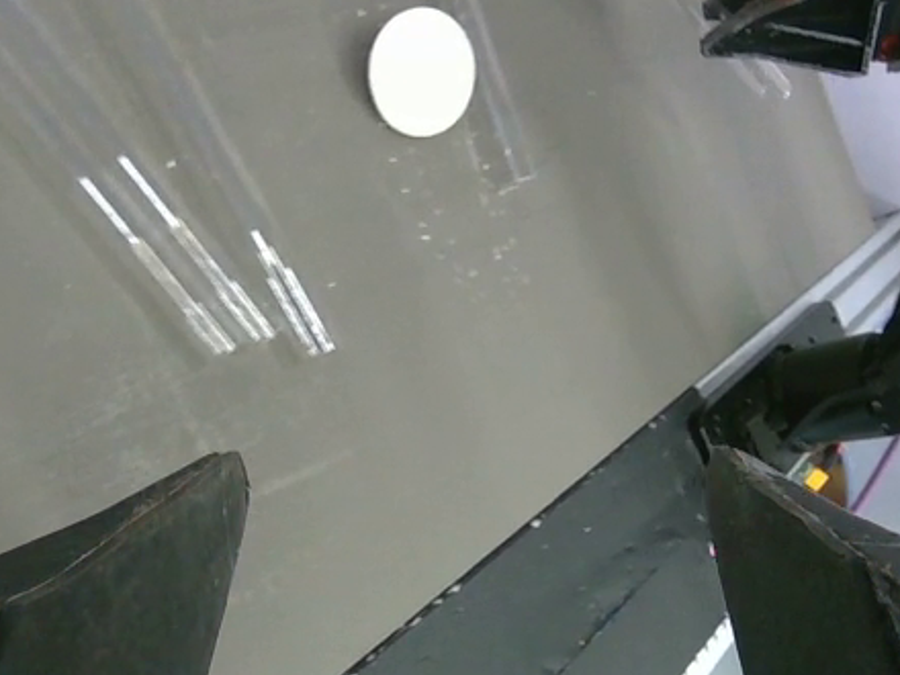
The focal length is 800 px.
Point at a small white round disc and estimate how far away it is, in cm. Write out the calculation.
Pixel: (422, 58)
Edges: (422, 7), (422, 136)
Apparent size = 136 - 7 = 129 px
True size ≈ 5.3 cm
Distance = focal length * true size / apparent size = 800 * 5.3 / 129 = 32.9 cm
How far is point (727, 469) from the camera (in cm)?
13.6
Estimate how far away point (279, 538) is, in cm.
28.4
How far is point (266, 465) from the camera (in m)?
0.286
